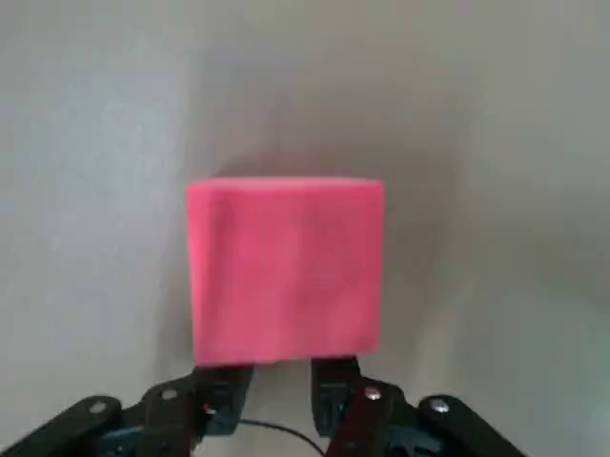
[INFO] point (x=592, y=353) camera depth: 8.7 inches
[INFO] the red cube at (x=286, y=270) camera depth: 4.5 inches
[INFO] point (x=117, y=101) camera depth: 6.0 inches
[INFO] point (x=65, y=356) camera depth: 6.5 inches
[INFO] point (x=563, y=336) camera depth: 8.4 inches
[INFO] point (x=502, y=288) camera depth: 7.9 inches
